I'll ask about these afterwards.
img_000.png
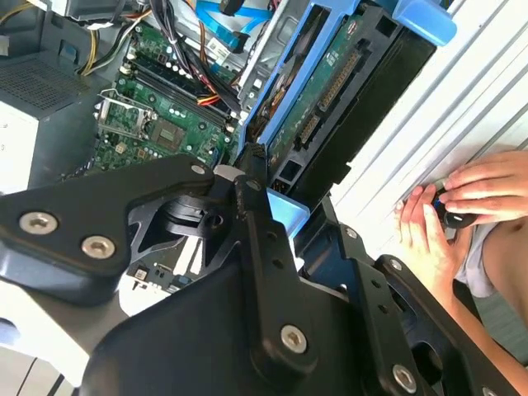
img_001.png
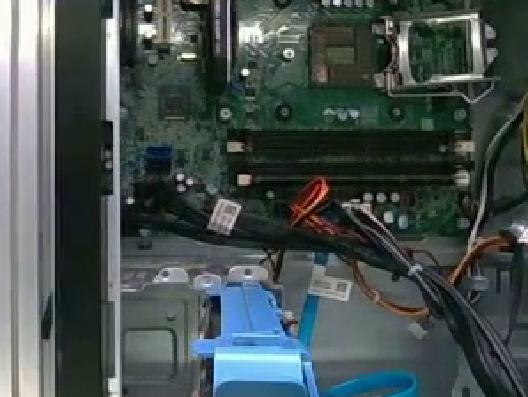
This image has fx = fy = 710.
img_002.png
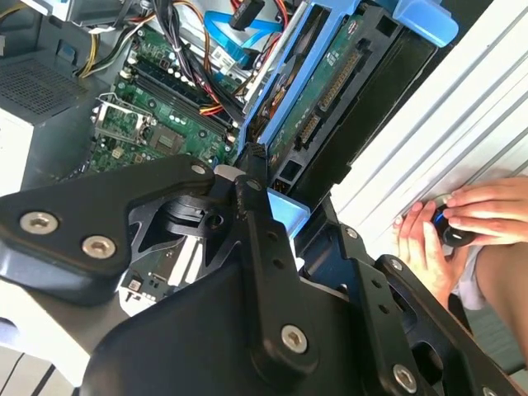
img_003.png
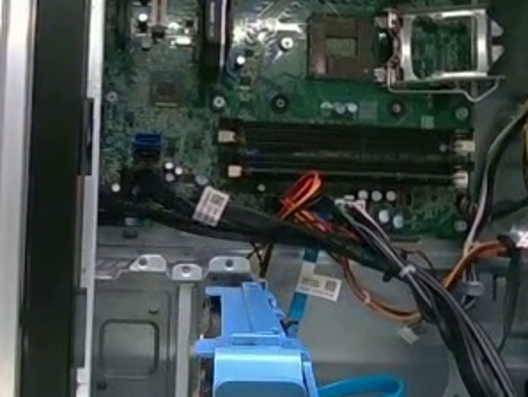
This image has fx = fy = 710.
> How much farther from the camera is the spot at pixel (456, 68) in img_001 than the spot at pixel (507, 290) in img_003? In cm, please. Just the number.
9
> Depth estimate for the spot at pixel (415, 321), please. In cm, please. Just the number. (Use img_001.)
48
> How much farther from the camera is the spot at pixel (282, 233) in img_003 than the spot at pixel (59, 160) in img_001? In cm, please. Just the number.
9
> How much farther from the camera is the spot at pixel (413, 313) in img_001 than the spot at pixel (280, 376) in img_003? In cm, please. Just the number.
32
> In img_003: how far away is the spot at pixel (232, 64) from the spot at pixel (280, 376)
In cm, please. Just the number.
32
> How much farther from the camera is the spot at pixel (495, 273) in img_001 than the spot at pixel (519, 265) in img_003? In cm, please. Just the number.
7
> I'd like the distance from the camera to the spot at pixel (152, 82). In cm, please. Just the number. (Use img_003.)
43
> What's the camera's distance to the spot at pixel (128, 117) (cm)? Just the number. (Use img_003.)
43
